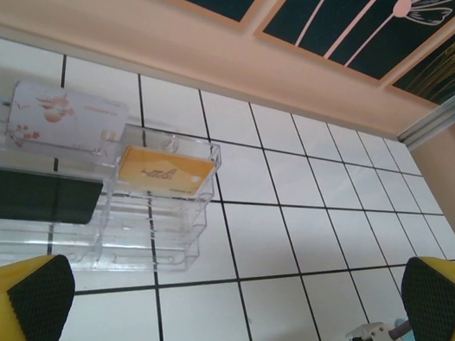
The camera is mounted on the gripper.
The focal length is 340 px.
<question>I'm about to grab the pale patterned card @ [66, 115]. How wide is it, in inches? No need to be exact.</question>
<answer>Approx. 2 inches</answer>
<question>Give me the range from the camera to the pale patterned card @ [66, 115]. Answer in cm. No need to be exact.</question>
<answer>Approx. 28 centimeters</answer>
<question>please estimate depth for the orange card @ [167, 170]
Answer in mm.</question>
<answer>Approx. 326 millimeters</answer>
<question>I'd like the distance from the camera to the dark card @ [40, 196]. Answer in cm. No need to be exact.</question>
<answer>Approx. 27 centimeters</answer>
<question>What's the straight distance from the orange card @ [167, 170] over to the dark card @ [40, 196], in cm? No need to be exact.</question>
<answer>Approx. 11 centimeters</answer>
